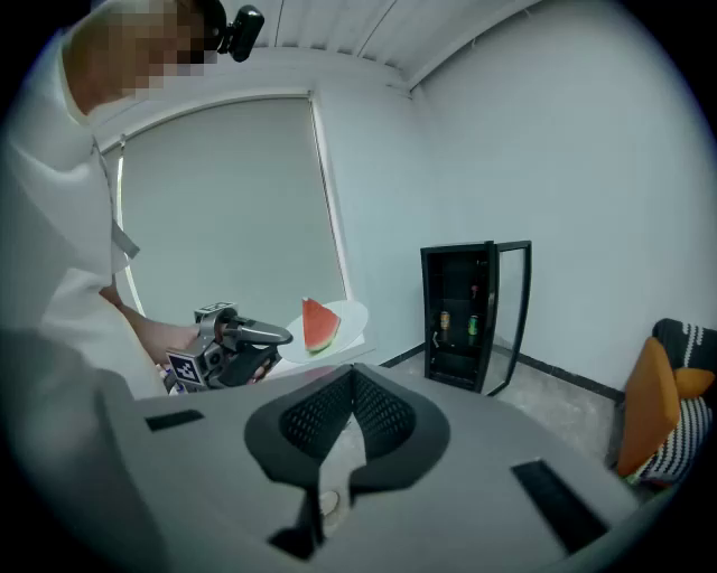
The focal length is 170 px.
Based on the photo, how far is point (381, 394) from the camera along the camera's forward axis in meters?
0.074

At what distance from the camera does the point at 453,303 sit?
0.984 m

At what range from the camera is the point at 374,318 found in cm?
124.1

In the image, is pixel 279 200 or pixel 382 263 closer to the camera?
pixel 279 200

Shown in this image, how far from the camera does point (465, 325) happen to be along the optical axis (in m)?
0.947

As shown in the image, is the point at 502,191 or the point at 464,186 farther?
the point at 464,186

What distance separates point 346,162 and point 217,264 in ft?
3.450

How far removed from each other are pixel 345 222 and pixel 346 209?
0.080 meters

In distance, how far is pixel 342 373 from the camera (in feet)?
0.295

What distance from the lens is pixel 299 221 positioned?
1016 millimetres

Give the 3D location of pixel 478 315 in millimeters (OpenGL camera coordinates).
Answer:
(685, -178, -846)

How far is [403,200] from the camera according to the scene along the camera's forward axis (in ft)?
3.770

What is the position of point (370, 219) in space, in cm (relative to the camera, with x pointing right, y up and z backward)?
(7.2, 42.9, -108.5)

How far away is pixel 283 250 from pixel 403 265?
852 mm

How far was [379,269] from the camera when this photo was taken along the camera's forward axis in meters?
1.174

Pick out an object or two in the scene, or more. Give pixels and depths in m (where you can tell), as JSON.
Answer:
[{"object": "plate", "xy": [348, 320]}, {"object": "fridge", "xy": [459, 313], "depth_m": 0.964}, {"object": "wedge", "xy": [319, 325]}]

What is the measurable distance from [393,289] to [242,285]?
1.057 m

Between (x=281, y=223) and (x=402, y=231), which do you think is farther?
(x=402, y=231)
